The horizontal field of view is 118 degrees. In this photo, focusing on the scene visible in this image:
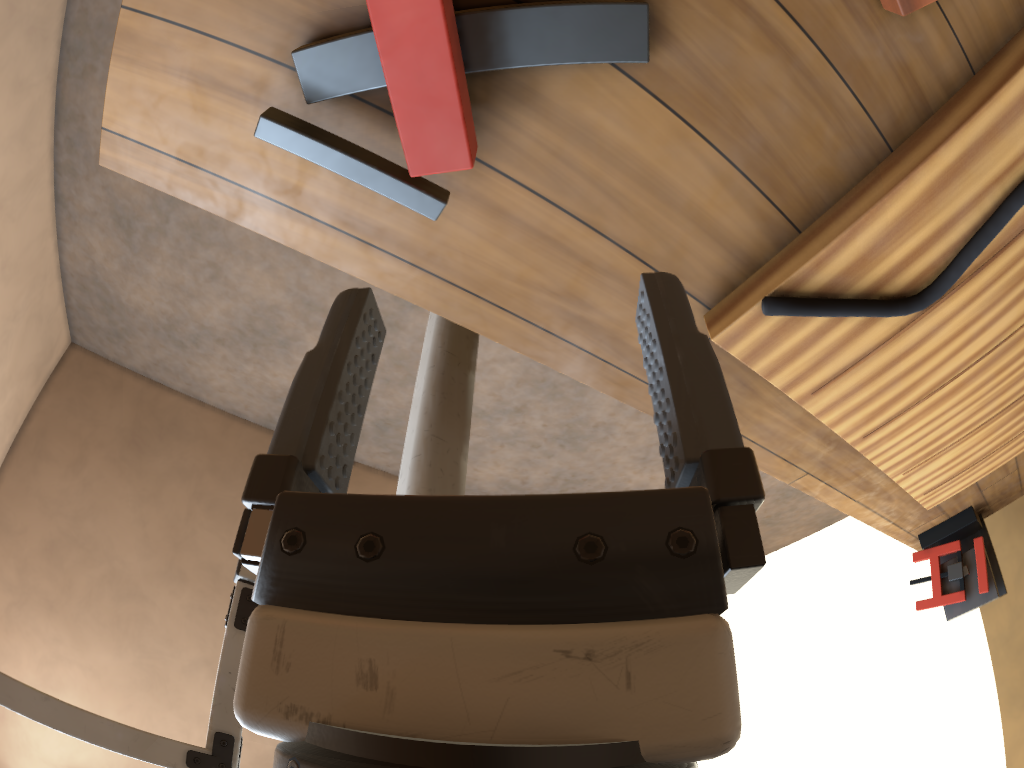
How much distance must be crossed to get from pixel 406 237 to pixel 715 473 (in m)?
0.345

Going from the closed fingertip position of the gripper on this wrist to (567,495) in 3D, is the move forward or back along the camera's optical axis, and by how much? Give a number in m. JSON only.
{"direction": "back", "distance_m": 0.058}

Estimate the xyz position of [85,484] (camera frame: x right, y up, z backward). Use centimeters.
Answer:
(-163.1, -38.4, -137.6)

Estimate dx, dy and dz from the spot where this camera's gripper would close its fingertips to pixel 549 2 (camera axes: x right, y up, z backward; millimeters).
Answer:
(24, 202, -102)

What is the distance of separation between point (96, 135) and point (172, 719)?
73.67 inches

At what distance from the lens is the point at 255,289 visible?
140.1 centimetres

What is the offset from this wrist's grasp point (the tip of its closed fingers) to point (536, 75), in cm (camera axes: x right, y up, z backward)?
(1.7, 17.6, -14.6)

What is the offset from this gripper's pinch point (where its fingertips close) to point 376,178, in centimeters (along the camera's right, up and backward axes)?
(-8.6, 11.1, -16.5)

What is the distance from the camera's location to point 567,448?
2037 millimetres

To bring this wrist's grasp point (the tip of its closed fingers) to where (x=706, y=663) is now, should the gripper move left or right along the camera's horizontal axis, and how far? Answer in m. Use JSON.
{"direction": "right", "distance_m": 0.026}

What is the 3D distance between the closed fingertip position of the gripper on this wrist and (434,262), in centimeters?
28.4

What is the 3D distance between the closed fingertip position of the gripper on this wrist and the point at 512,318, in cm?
31.5

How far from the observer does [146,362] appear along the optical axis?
1.676 metres

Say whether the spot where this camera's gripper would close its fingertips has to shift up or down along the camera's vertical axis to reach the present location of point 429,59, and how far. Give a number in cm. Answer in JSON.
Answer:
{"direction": "up", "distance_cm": 15.2}

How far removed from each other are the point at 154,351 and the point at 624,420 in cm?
190.1

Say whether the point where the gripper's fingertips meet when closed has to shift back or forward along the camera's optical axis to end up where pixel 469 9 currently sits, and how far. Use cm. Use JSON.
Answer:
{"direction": "forward", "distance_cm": 11.0}

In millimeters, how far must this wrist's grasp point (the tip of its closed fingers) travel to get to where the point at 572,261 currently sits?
278

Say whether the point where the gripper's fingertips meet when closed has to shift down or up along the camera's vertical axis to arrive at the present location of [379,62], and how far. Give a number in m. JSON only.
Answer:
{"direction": "up", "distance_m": 0.175}

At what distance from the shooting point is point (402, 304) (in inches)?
57.21

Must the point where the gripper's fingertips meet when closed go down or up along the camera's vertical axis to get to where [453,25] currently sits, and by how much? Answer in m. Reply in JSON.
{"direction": "up", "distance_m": 0.178}
